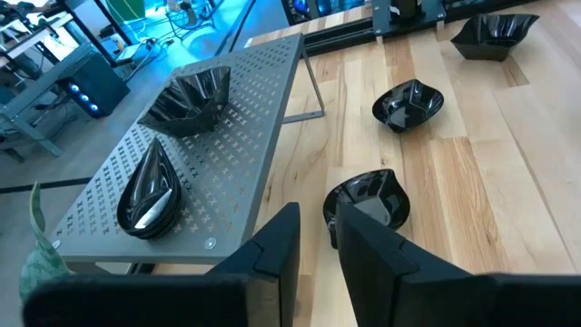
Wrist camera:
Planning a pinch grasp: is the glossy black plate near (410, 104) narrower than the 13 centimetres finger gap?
yes
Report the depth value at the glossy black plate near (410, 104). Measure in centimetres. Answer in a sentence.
The z-distance from the camera to the glossy black plate near (410, 104) is 39.7 centimetres.
